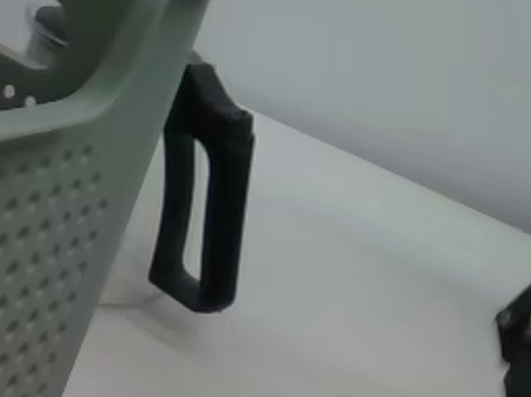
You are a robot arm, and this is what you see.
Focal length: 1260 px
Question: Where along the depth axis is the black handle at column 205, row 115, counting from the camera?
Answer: 21.7 inches.

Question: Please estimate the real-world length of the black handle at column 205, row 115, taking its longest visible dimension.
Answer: 4.2 inches.

